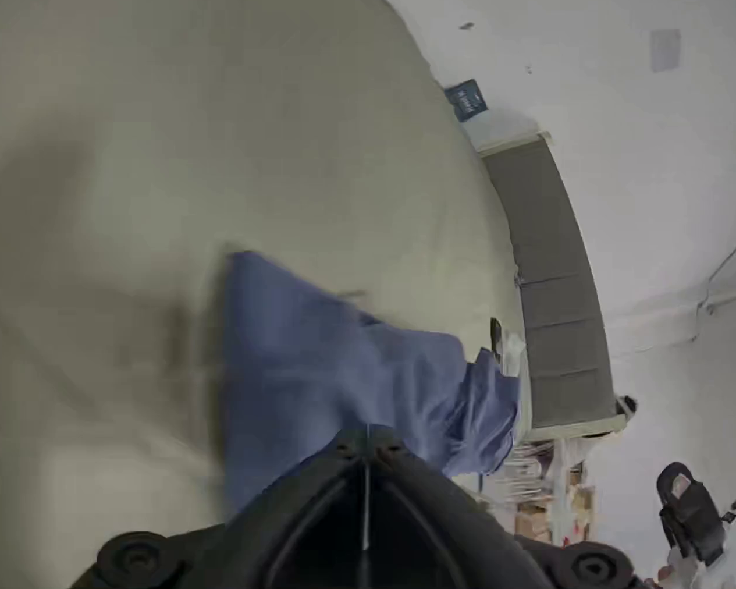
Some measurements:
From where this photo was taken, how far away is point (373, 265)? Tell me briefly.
The camera is separated from point (373, 265) by 281mm.
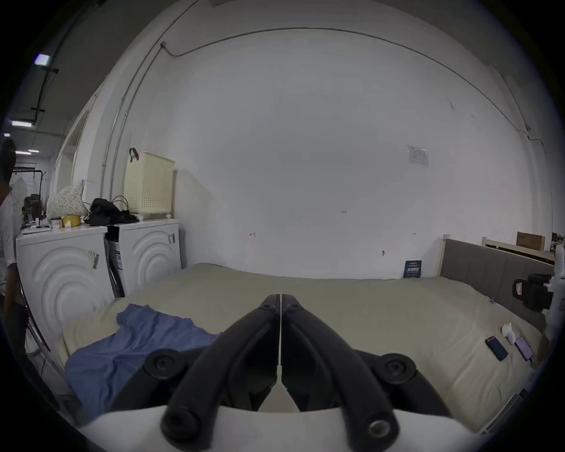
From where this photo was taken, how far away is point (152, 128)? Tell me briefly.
The camera is separated from point (152, 128) by 1252mm.
